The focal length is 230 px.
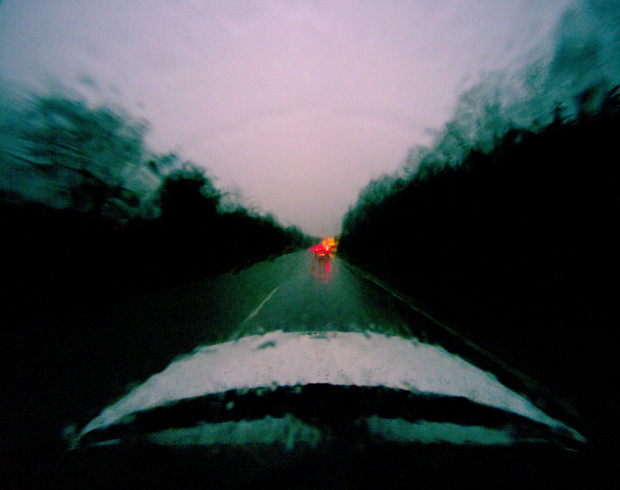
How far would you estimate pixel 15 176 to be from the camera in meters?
8.08

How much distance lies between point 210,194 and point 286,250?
2517 cm

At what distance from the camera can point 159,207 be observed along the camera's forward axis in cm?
1549

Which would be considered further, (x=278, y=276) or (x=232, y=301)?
(x=278, y=276)

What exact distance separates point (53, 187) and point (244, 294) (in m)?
9.29

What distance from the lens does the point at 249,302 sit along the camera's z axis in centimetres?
638

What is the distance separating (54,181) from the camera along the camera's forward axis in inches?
396

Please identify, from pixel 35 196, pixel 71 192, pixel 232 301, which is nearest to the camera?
pixel 232 301

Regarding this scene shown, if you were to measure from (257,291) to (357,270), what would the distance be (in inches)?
301

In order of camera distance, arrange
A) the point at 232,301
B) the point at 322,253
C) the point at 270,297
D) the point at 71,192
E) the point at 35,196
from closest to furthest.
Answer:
1. the point at 232,301
2. the point at 270,297
3. the point at 35,196
4. the point at 71,192
5. the point at 322,253

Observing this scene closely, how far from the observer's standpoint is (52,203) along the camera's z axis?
9.75 metres

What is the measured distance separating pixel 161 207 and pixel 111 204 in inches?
103

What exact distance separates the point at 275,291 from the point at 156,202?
13771 mm

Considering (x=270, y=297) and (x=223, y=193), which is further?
(x=223, y=193)

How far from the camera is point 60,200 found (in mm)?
10015

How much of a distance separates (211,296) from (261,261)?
52.5ft

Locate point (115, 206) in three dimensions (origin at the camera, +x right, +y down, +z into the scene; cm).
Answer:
(-1024, -189, 1194)

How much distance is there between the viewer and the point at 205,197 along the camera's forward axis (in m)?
20.5

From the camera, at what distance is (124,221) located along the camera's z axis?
1392 cm

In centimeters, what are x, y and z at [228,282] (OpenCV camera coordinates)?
(-372, 164, 1000)

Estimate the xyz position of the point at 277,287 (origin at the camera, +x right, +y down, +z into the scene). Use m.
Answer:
(-1.34, 1.56, 8.42)

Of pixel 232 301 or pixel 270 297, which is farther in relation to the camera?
pixel 270 297

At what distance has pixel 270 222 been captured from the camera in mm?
55726
